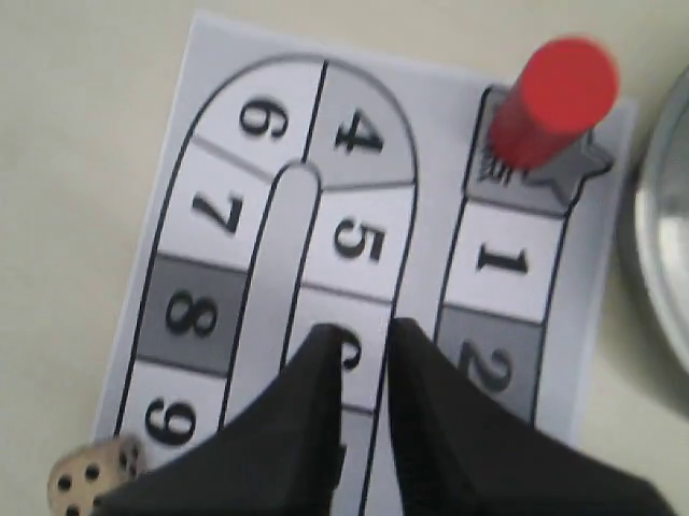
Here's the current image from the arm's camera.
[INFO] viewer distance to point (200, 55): 260 mm
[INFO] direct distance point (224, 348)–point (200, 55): 142 mm
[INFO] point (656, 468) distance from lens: 228 mm
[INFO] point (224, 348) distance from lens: 244 mm
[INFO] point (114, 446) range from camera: 220 mm
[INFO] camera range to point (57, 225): 254 mm
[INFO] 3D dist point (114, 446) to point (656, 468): 228 mm
